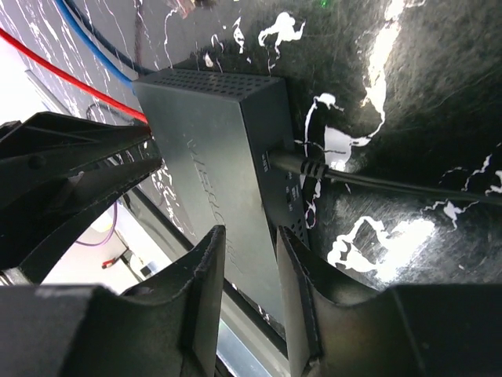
Prompt: What is the fingertip distance to the black round plug located at (294, 165) in cm? Roughly is fine. Say it as you would aloud.
Response: five centimetres

